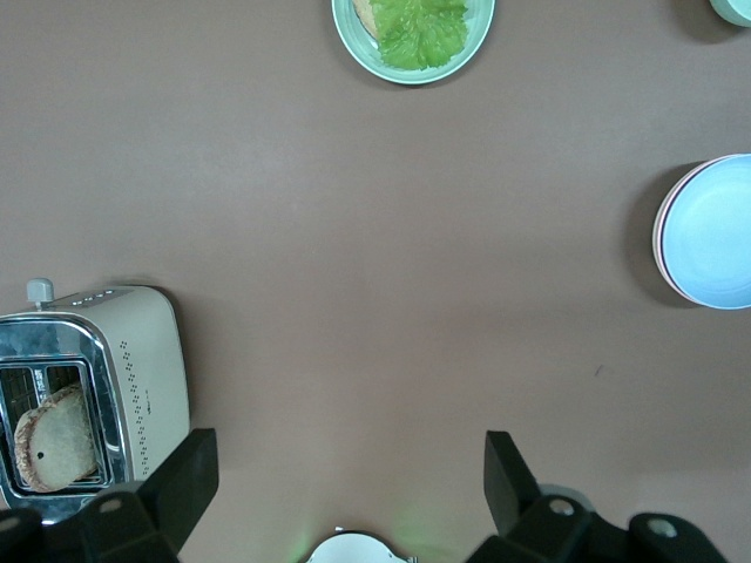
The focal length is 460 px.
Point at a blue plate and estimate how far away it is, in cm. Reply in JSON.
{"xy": [708, 219], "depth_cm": 59.8}
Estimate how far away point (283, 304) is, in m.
0.64
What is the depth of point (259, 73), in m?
0.58
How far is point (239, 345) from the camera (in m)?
0.66
